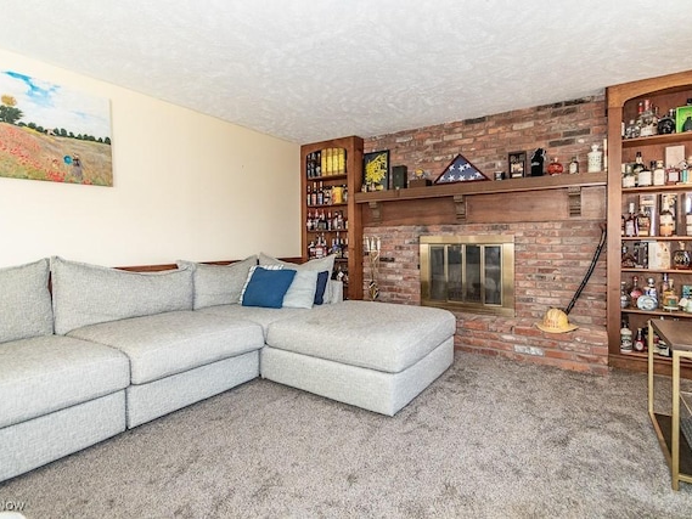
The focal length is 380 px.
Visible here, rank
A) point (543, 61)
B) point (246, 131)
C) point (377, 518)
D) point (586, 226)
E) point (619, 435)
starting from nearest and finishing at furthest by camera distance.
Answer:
point (377, 518), point (619, 435), point (543, 61), point (586, 226), point (246, 131)

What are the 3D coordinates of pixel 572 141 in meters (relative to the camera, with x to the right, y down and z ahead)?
(1.99, -1.04, 3.37)

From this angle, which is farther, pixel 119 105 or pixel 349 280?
pixel 349 280

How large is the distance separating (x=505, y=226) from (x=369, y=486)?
282 centimetres

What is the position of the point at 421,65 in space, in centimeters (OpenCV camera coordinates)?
(52, -133, 263)

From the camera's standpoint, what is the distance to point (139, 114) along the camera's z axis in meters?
3.10

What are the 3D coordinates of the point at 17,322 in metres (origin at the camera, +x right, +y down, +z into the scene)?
(-1.87, 0.36, 2.18)

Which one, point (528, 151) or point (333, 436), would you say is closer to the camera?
point (333, 436)

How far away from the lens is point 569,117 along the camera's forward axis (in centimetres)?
335

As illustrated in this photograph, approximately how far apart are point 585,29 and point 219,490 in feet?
9.92

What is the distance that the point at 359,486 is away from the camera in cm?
161

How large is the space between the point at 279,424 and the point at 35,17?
2.56 meters

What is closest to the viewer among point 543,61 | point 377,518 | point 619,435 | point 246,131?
point 377,518

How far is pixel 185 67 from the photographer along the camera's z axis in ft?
8.63

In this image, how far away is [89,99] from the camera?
109 inches

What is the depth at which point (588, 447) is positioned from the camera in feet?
6.21

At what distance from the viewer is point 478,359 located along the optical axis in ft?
11.0

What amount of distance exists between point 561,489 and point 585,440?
51cm

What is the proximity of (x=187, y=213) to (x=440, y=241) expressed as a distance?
250cm

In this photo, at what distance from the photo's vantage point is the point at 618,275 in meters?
3.05

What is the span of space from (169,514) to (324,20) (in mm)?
2423

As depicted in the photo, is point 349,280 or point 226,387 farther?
point 349,280

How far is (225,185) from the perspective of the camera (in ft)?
12.6
